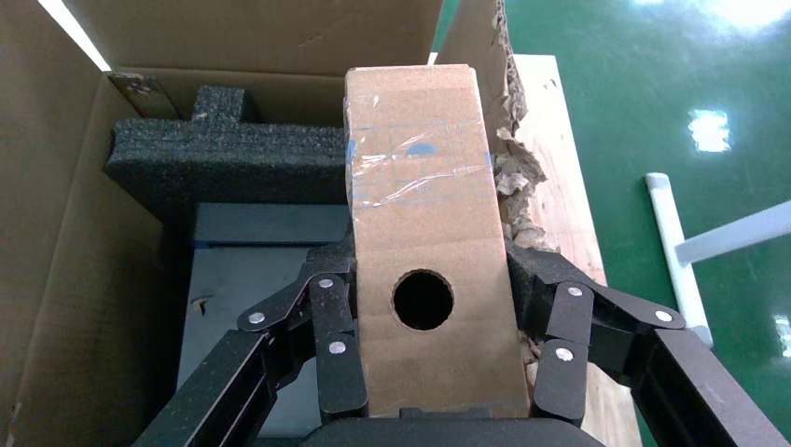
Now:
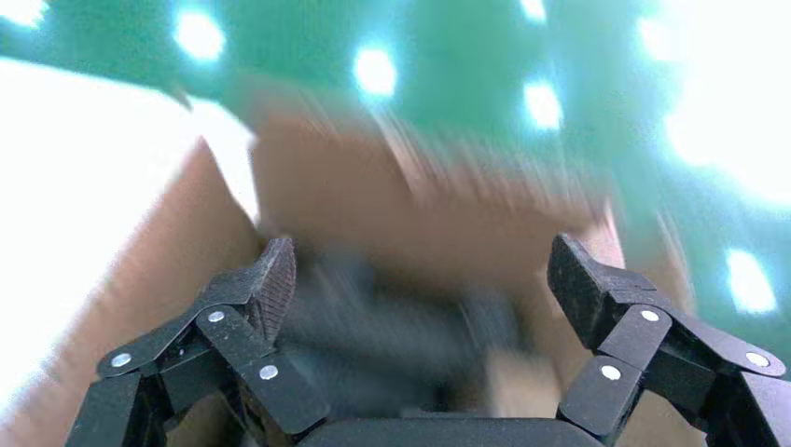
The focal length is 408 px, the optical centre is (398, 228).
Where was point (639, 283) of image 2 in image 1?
on the gripper
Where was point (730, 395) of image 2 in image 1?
on the gripper
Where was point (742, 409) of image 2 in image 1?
on the gripper
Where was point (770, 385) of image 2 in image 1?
on the gripper
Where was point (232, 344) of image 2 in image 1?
on the gripper
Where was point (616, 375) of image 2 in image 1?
on the gripper
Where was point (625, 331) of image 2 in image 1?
on the gripper
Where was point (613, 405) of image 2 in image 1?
on the gripper
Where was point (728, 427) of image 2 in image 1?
on the gripper
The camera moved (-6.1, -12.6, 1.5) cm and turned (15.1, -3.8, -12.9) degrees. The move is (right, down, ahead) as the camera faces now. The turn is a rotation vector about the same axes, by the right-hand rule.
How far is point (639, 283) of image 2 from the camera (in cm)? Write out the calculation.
Same point in image 1: it moves with the camera, so can't triangulate
Depth: about 11.5 cm
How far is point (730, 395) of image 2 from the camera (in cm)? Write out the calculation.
Same point in image 1: it moves with the camera, so can't triangulate
Depth: about 8.6 cm
